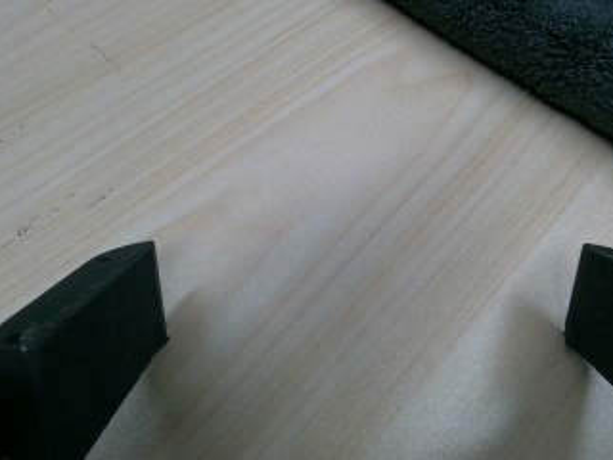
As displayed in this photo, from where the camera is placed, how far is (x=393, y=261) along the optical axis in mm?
105

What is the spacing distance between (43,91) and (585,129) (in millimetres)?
170

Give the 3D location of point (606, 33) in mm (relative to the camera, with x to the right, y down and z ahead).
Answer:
(87, -57, 115)

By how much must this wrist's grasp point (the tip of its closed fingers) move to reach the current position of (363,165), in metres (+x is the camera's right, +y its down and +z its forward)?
(0.001, -0.026, 0.006)

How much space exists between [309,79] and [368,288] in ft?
0.237

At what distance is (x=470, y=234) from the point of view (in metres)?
0.108

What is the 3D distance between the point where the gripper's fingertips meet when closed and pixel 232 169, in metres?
0.045

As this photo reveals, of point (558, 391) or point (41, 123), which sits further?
point (41, 123)

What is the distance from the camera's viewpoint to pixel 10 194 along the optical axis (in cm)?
11.9

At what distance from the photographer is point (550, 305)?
99 millimetres

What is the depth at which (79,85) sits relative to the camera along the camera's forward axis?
13.7cm

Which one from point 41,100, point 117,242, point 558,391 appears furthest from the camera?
point 41,100

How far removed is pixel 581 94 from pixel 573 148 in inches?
0.64

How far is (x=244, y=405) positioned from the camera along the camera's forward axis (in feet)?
0.302

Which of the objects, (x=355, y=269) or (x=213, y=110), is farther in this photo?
(x=213, y=110)

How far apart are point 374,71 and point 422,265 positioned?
0.068 meters

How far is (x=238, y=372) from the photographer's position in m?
0.095

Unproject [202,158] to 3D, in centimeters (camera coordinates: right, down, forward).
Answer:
(-3.0, -2.1, 12.2)

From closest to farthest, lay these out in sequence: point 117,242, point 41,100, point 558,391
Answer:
point 558,391 → point 117,242 → point 41,100

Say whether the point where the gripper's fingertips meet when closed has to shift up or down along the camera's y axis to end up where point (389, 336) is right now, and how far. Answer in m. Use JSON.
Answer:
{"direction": "down", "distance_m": 0.018}

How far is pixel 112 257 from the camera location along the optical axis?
0.081m

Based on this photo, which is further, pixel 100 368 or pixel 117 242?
pixel 117 242

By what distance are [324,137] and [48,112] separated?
3.40 inches

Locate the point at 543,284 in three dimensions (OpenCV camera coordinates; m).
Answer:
(0.059, 0.014, 0.101)

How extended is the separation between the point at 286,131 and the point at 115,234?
0.182 feet

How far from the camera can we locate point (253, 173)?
4.69 inches

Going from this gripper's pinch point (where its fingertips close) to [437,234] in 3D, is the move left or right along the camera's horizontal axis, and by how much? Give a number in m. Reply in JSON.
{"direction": "right", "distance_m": 0.019}
